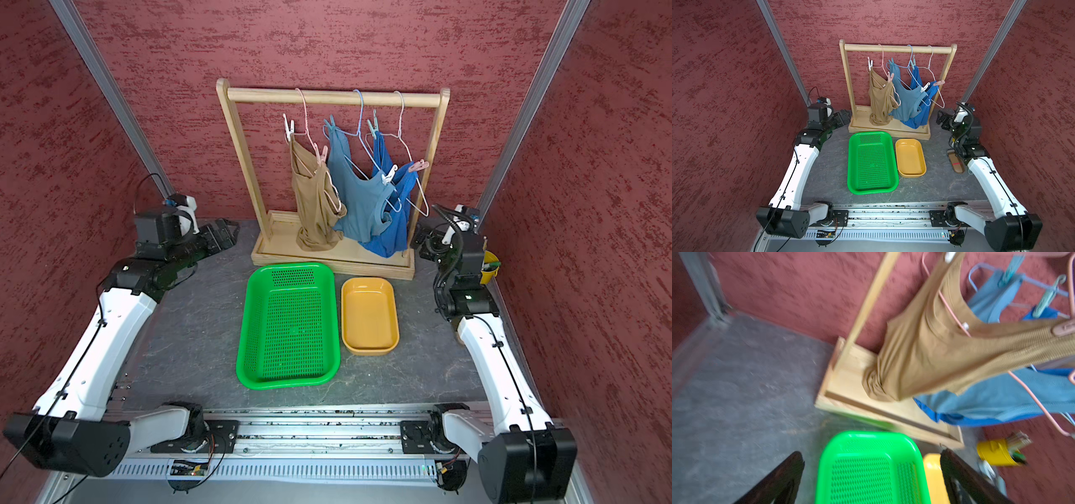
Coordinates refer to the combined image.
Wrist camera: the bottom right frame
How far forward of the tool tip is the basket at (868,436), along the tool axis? 183mm
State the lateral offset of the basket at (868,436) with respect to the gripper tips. 8mm left
